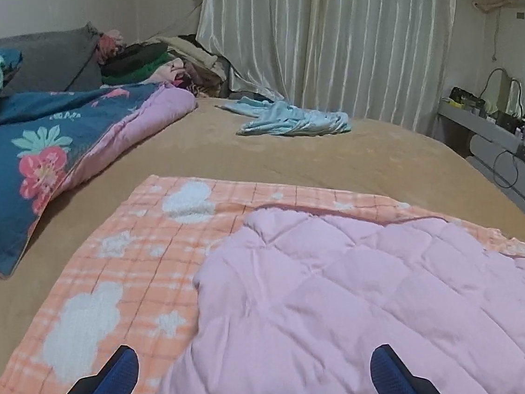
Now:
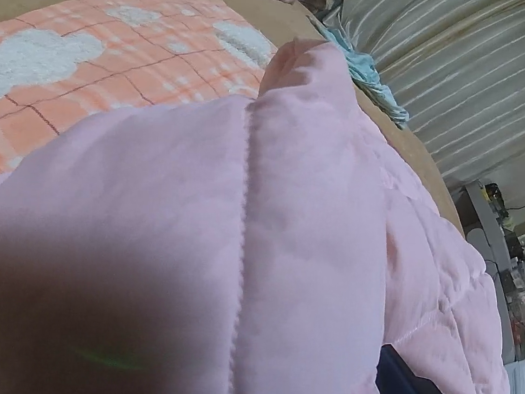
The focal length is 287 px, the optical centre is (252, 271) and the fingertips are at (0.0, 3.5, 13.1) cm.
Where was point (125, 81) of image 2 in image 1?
[150, 303]
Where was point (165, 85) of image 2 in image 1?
[170, 287]
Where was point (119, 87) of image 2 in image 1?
[150, 309]
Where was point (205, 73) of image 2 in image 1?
[184, 256]
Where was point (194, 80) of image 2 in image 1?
[182, 268]
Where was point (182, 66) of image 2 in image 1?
[169, 264]
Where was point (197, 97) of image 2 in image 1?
[190, 279]
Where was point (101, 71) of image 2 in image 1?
[133, 304]
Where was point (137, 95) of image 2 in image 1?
[162, 306]
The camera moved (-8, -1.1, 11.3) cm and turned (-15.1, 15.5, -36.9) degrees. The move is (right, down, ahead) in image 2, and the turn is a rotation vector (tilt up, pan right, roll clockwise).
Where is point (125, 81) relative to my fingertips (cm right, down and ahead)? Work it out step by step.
Same point in image 1: (150, 303)
Lens distortion: too large to triangulate
Depth ≈ 15.1 cm
Right of the camera ≈ -8.7 cm
Down from the camera ≈ -13.0 cm
From the fingertips = (right, down, depth) - fingertips = (-8.7, -13.0, 15.1) - (0.0, 3.5, 13.1) = (-8.7, -16.5, 2.0) cm
Is that point where the fingertips would close? no
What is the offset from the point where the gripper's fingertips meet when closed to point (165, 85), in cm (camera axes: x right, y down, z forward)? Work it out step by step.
Same point in image 1: (170, 287)
Lens distortion: too large to triangulate
Depth ≈ 17.3 cm
Right of the camera ≈ -6.5 cm
Down from the camera ≈ -13.8 cm
From the fingertips = (right, down, depth) - fingertips = (-6.5, -13.8, 17.3) - (0.0, 3.5, 13.1) = (-6.5, -17.3, 4.2) cm
Is that point where the fingertips would close? no
